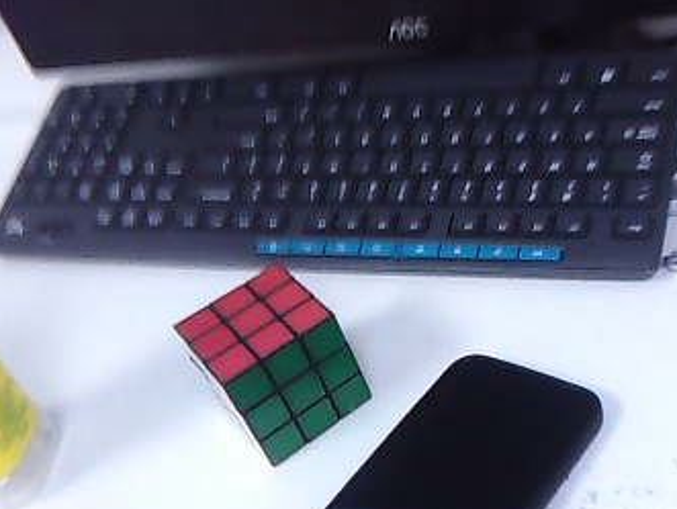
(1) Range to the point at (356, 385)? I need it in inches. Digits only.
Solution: 17.0
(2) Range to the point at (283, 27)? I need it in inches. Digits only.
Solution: 22.3
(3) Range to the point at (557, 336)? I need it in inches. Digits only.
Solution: 16.9
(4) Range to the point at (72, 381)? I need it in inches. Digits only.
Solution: 20.7
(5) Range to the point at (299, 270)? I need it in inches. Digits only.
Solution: 21.2
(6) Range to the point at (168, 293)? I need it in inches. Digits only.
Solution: 22.1
